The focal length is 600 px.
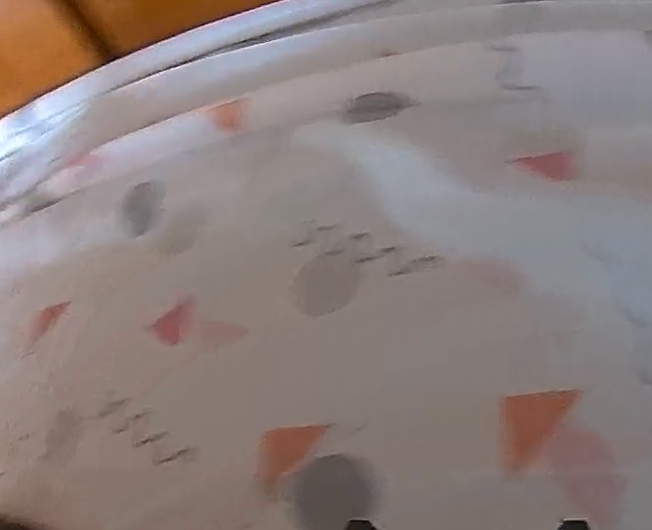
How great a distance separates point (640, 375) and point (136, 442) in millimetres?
197

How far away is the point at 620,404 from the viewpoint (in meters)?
0.16

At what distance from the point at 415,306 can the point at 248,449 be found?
80 millimetres

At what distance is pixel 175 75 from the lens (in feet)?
1.25

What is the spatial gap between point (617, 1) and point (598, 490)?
0.820 feet

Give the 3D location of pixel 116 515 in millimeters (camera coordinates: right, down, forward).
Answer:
(-90, 96, 220)

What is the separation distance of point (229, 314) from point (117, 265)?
0.316 feet

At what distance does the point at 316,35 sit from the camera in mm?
332

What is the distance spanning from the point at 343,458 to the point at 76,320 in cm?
18.5

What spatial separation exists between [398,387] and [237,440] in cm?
6.5

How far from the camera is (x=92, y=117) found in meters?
0.42

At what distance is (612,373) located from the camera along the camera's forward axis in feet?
0.55

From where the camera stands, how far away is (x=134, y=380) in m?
0.26

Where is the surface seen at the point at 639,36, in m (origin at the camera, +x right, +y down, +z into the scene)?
(0.116, -0.096, 0.202)

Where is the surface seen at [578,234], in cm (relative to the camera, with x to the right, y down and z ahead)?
(7.9, -1.1, 18.0)

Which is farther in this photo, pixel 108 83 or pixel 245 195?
pixel 108 83

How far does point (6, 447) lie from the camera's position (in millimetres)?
276

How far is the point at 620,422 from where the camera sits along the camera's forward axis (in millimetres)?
158

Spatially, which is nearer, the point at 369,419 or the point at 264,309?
the point at 369,419

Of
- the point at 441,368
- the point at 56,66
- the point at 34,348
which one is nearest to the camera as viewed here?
the point at 441,368

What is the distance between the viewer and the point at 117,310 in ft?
0.96

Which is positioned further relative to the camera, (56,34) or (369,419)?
(56,34)

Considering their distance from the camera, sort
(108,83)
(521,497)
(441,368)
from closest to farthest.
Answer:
(521,497)
(441,368)
(108,83)
